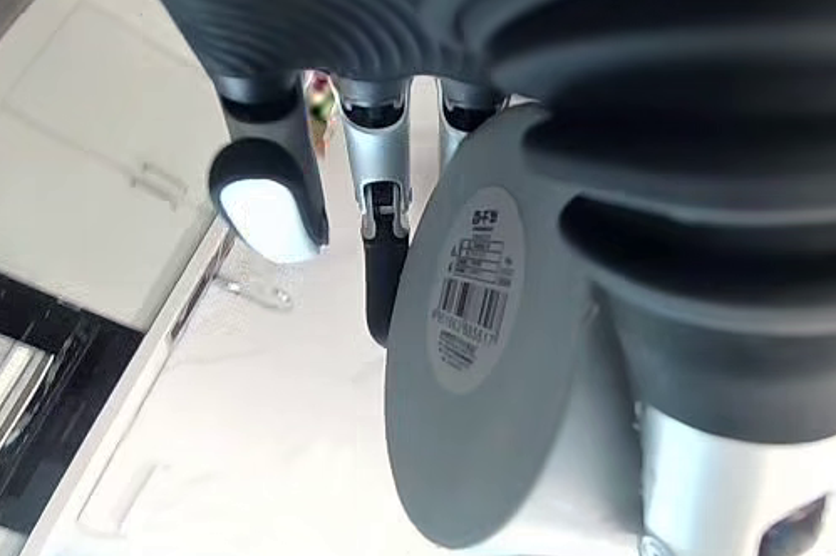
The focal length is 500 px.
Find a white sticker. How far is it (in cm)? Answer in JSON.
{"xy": [476, 288], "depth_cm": 10.0}
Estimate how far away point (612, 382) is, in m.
0.074
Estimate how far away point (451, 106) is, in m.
0.138
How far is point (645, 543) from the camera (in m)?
0.081
